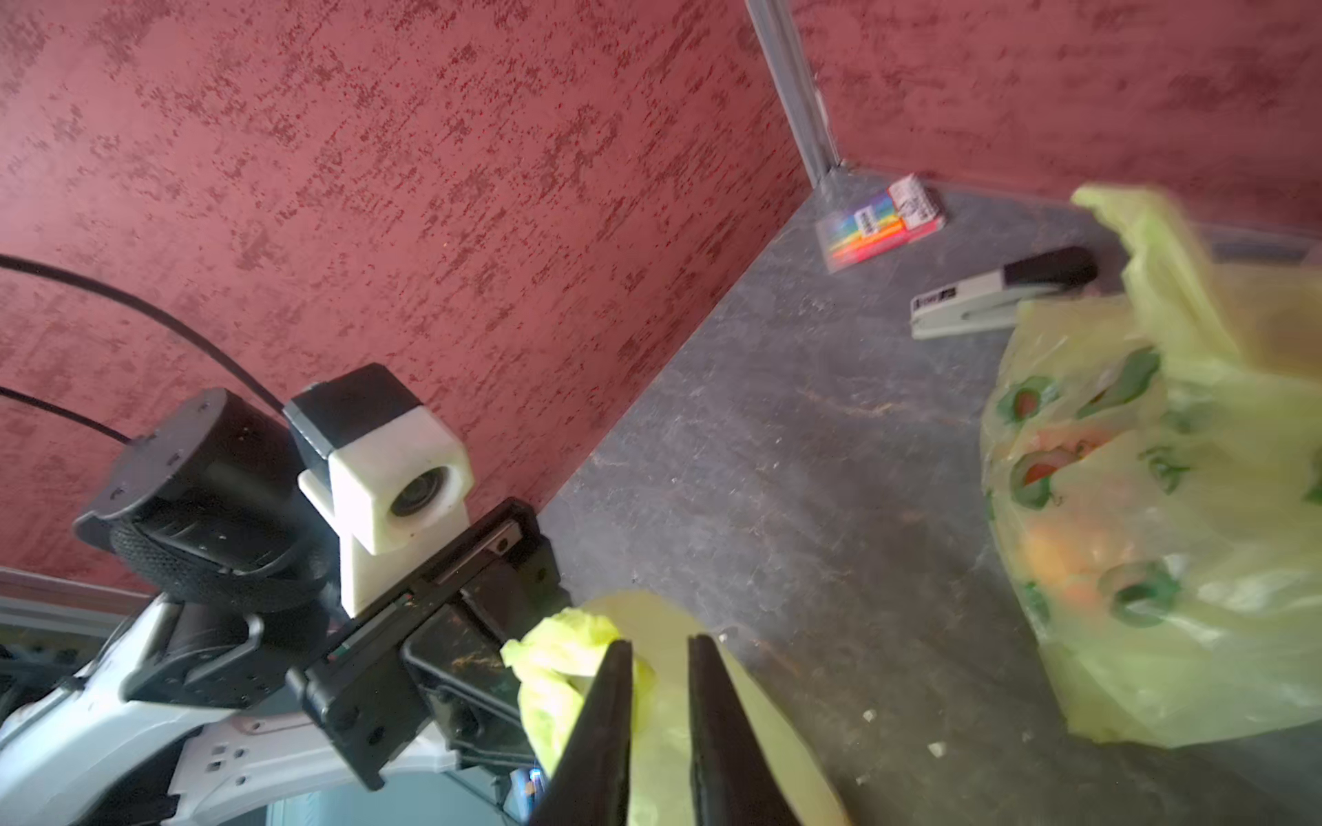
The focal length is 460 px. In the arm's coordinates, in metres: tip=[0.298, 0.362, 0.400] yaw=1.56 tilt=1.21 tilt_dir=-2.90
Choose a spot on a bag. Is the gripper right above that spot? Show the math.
Bag: at (1154, 411)
Spot straight below the gripper: (942, 768)
Error right in the image ≈ 0.168 m
Error up in the image ≈ 0.129 m
Image right, in the arm's axes = (cos(yaw), sin(yaw)) = (cos(1.56), sin(1.56)) = (0.011, 1.000)
Image up, in the arm's axes = (-sin(yaw), cos(yaw)) = (-1.000, 0.011)
Move = error right × image right + error up × image up = 0.168 × (0.011, 1.000) + 0.129 × (-1.000, 0.011) = (-0.127, 0.169) m
New position = tip + move = (0.298, 0.362) + (-0.127, 0.169) = (0.171, 0.531) m
Length of the move = √((-0.127)² + 0.169²) = 0.211 m
Lined up (within 0.02 m)? 0.211 ≥ 0.02, so no
